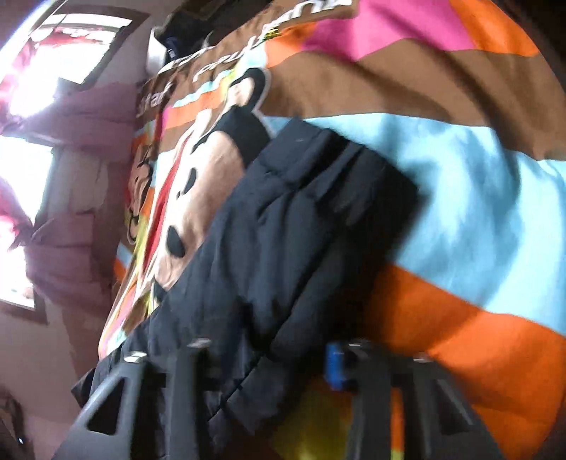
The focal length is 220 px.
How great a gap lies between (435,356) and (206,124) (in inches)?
14.37

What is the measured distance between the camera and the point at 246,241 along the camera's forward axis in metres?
0.138

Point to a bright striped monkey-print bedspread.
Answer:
(477,219)

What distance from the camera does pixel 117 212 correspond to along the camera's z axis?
0.773 metres

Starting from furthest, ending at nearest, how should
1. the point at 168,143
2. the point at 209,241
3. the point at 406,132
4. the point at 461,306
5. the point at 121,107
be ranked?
1. the point at 121,107
2. the point at 168,143
3. the point at 209,241
4. the point at 406,132
5. the point at 461,306

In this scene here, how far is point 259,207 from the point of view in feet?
0.449

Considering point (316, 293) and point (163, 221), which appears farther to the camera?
point (163, 221)

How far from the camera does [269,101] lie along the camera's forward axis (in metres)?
0.170

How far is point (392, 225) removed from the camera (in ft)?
0.314

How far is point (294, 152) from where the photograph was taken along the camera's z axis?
0.424 feet

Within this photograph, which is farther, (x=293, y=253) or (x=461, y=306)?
(x=293, y=253)

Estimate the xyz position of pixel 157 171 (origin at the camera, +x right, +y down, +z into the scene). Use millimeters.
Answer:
(-288, -173, 430)

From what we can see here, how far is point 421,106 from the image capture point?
0.087 m

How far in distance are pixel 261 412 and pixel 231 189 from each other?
0.178 meters

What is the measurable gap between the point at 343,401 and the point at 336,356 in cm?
4.4

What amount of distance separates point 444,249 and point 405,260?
0.020 meters

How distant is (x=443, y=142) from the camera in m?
0.080

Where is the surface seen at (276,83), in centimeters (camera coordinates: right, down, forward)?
(-0.4, -15.2, 16.4)
